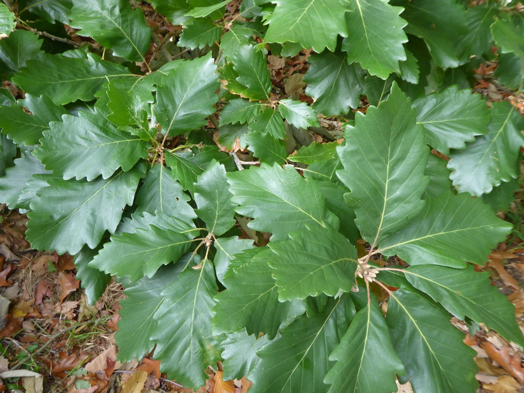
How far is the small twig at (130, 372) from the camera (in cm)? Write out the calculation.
Edges: (109, 380), (183, 385)
Actual size ≈ 15.0 cm
Size in the image = √((183 - 109)² + (385 - 380)²) = 74 px
Focal length ≈ 500 px
Depth = focal length · actual size / size in the image = 500 · 15.0 / 74 = 101.4 cm
